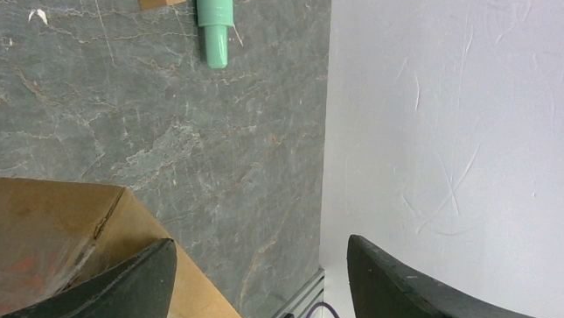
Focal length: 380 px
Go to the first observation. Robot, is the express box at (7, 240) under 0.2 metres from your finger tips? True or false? true
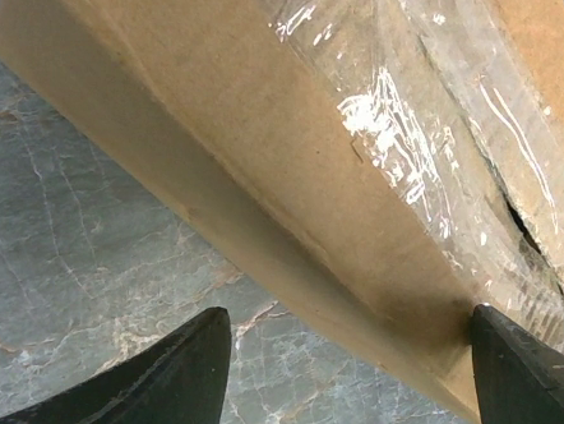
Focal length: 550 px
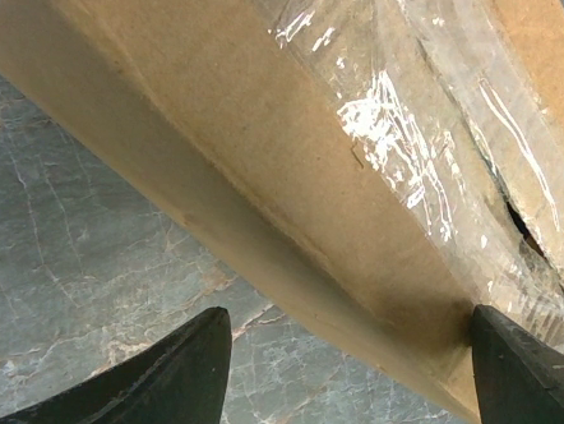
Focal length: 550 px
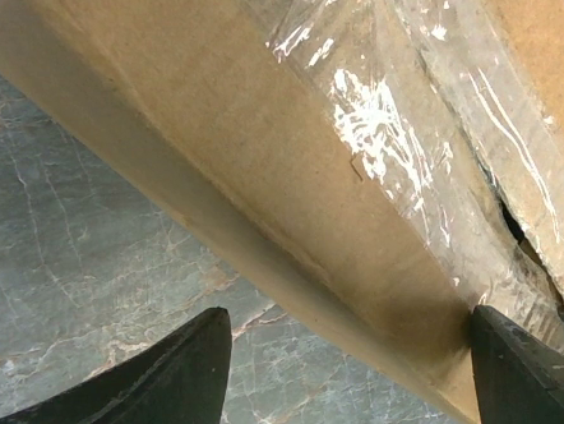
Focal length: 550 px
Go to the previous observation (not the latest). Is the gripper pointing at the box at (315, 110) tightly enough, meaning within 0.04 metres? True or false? false
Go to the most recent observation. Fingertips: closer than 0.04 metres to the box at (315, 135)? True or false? false
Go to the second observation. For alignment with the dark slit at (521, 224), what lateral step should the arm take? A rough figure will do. 0.05 metres to the right, roughly.
